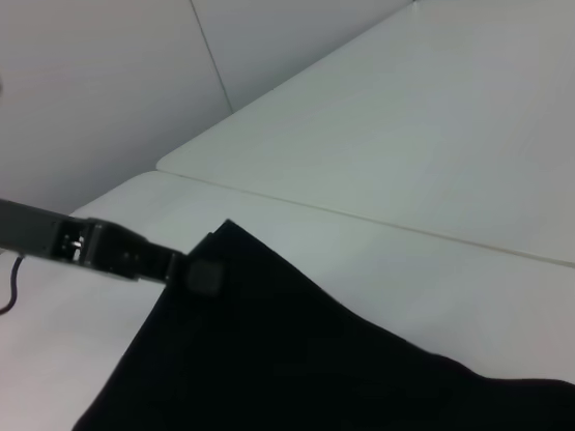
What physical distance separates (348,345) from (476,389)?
3.26 inches

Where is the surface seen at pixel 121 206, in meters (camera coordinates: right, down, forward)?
(-0.191, -0.010, 0.723)

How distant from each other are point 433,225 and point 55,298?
13.64 inches

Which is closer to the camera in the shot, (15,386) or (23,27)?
(15,386)

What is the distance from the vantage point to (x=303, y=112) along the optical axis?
808mm

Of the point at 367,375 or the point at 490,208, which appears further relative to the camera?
the point at 490,208

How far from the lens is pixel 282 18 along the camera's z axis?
37.78 inches

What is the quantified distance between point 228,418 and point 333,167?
1.071ft

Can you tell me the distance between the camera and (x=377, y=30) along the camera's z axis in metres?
1.024

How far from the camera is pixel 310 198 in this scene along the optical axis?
0.591 meters

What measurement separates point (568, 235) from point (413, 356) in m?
0.146

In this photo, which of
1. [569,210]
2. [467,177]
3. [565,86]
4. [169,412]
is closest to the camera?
[169,412]

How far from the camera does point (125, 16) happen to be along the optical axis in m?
0.826

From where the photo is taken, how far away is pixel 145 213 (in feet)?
2.243

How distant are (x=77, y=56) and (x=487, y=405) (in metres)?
0.678

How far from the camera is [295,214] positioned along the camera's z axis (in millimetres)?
574

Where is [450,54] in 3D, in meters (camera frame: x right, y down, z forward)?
(0.209, -0.208, 0.813)

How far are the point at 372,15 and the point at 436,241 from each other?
27.12 inches

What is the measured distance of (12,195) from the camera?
0.804 meters

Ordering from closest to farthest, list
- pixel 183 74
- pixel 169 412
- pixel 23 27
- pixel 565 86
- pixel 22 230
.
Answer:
pixel 22 230 → pixel 169 412 → pixel 565 86 → pixel 23 27 → pixel 183 74

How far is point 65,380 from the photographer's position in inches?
18.24

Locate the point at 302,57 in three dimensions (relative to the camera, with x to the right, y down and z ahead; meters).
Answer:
(0.023, -0.253, 1.002)

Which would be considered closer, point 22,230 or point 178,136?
point 22,230
